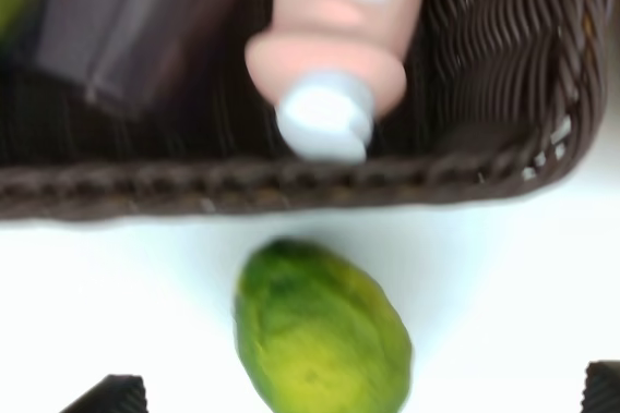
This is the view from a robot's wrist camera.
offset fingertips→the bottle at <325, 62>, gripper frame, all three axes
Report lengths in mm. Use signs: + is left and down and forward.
+11, -45, +83
